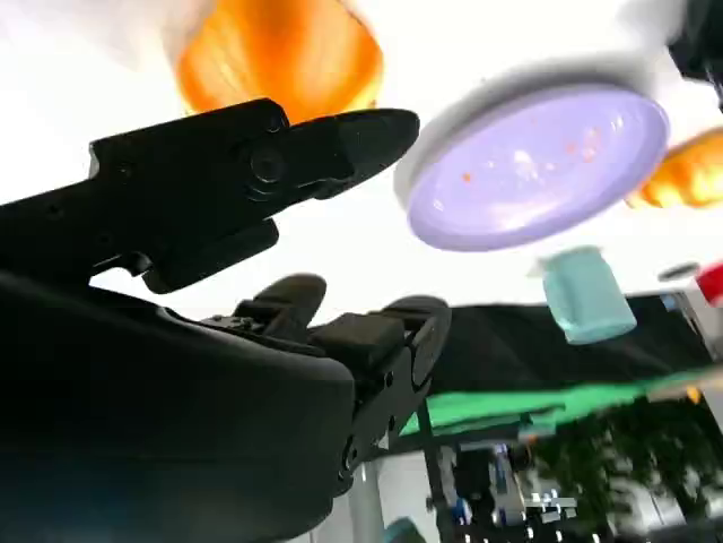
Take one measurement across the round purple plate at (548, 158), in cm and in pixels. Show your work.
Physical size: about 19.0 cm
Edges: (408, 212), (666, 118)
Apparent size = sqrt((666 - 408)^2 + (212 - 118)^2) = 275 px
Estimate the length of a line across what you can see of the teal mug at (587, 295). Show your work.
Physical size: about 8.4 cm
Edges: (552, 313), (616, 281)
Apparent size = sqrt((616 - 552)^2 + (313 - 281)^2) = 72 px
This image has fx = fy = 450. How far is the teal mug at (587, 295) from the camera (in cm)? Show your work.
Depth = focal length * physical size / apparent size = 450 * 8.4 / 72 = 52.5 cm
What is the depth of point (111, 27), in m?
0.201
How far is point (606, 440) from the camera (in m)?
3.488
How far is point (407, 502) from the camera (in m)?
1.656
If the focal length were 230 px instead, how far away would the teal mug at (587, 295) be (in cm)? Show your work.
Depth = focal length * physical size / apparent size = 230 * 8.4 / 72 = 26.8 cm
